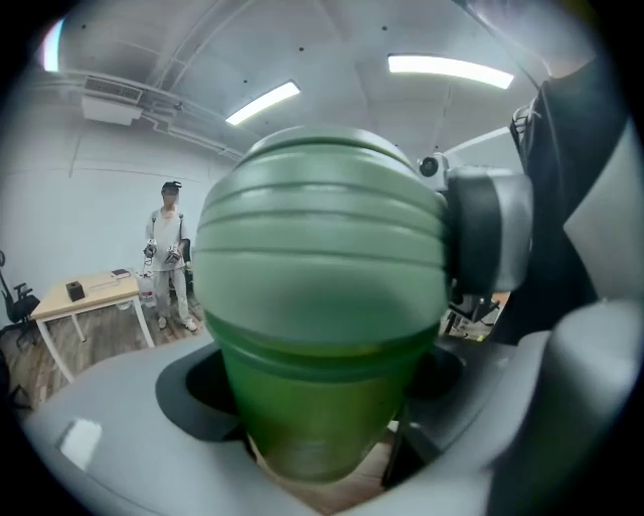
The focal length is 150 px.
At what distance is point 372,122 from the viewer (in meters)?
2.582

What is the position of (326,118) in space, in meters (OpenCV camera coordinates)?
(0.179, -2.949, 2.611)

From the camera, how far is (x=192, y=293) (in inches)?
95.66

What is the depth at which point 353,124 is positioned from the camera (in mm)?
2741

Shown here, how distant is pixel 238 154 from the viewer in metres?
2.620

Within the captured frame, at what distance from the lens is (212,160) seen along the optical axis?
2.562 m

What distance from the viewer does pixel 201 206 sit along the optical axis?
261.6 centimetres

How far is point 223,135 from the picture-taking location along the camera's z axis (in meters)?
2.460

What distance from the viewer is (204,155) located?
2.376 m

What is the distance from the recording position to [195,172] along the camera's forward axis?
232.5cm
